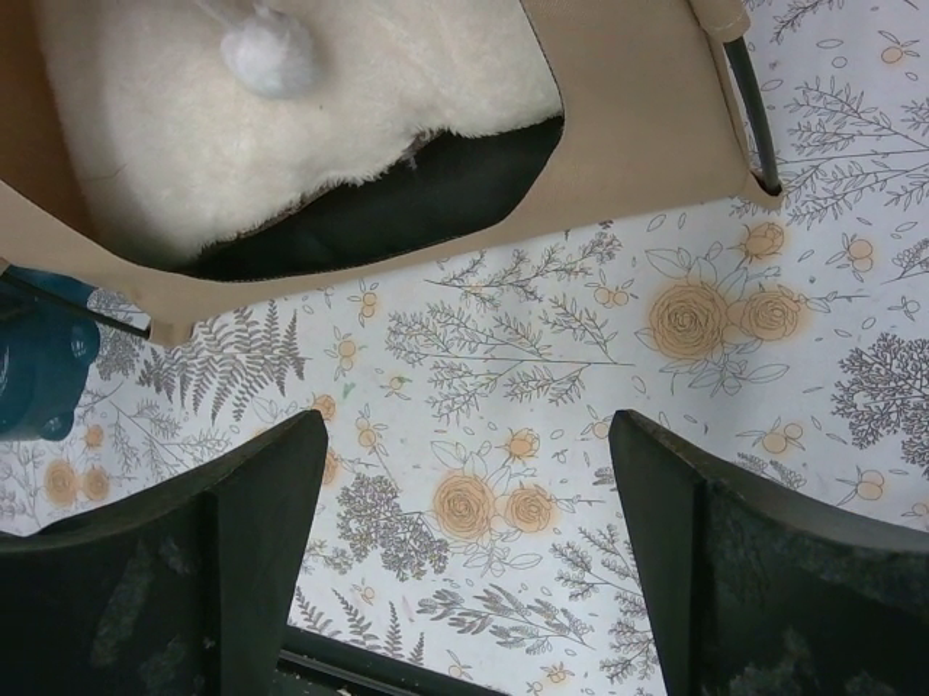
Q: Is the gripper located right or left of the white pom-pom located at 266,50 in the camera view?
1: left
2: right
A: 2
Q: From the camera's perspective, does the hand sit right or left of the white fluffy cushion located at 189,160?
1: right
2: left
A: 1
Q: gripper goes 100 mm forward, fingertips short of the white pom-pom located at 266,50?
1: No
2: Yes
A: 2
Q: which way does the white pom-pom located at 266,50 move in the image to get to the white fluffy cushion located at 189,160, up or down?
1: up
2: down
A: 2
